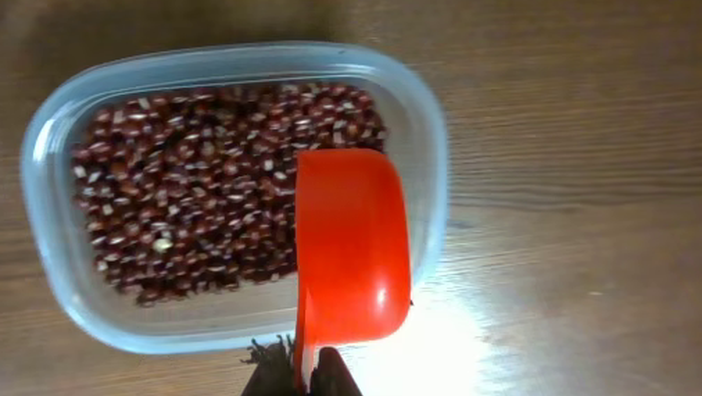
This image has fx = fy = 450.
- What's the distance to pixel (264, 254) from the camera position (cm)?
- 20.8 centimeters
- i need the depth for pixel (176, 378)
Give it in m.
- 0.266 meters
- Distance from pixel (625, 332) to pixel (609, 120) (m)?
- 0.162 meters
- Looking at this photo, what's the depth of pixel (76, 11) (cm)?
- 20.0 centimeters
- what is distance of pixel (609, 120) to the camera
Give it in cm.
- 28.8 centimeters
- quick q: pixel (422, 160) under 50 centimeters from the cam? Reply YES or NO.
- YES
